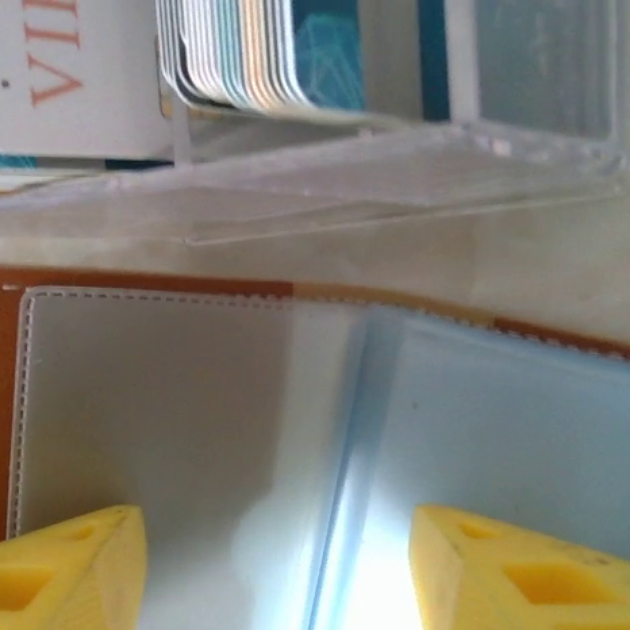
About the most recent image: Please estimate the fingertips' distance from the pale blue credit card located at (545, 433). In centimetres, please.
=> ~4.8 cm.
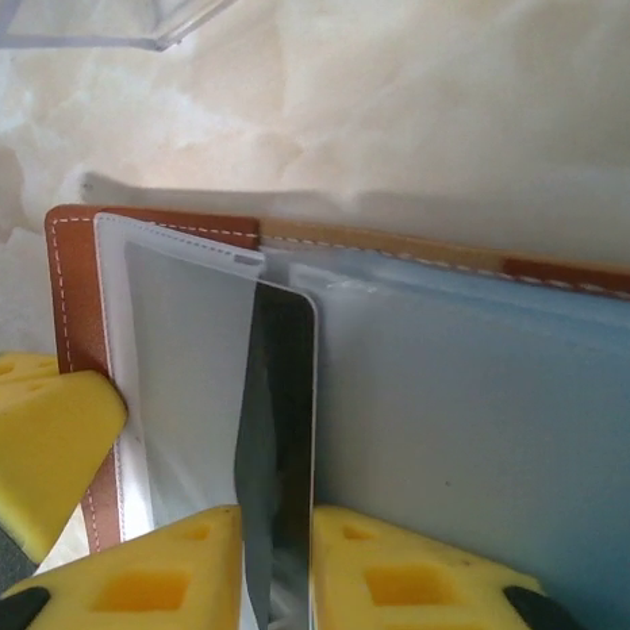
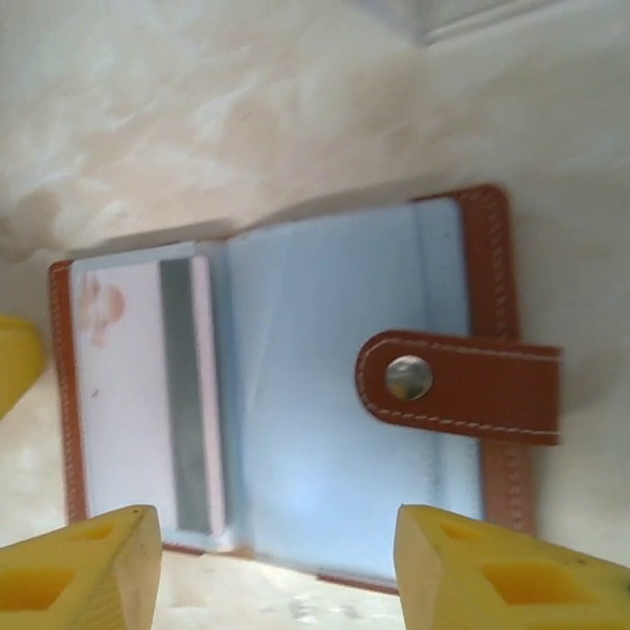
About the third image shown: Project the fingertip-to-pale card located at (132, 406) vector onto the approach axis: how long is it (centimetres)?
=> ~7.9 cm.
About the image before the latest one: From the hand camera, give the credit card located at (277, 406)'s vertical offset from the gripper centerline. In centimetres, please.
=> Up by 2.0 cm.
